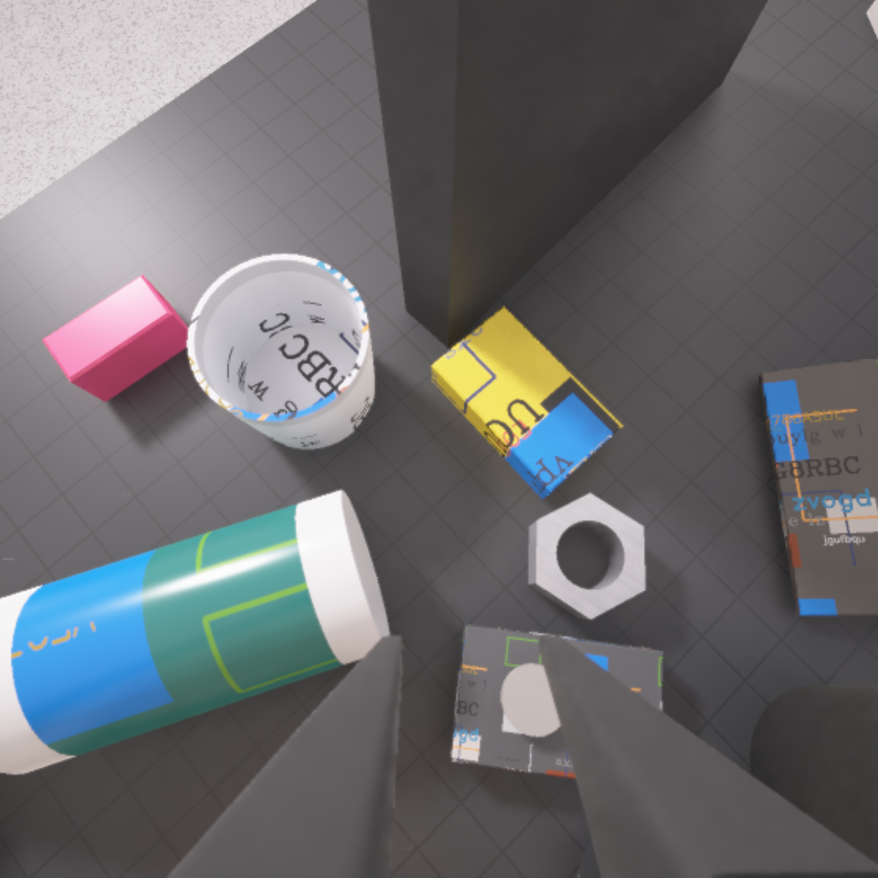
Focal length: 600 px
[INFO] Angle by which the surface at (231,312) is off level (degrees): 87 degrees
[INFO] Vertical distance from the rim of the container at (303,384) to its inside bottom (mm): 45 millimeters
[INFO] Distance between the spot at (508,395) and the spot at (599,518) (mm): 57 millimeters
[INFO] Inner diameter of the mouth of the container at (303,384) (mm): 57 millimeters
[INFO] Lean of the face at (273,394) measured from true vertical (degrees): 90 degrees
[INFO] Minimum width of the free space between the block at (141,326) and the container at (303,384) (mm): 25 millimeters
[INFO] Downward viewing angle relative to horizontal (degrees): 75 degrees
